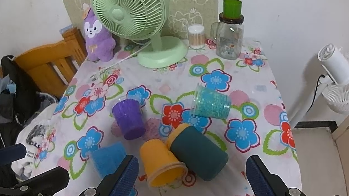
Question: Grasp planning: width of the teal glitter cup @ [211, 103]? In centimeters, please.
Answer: 8

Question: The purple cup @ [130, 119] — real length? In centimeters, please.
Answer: 9

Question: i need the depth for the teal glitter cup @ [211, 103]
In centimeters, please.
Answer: 35

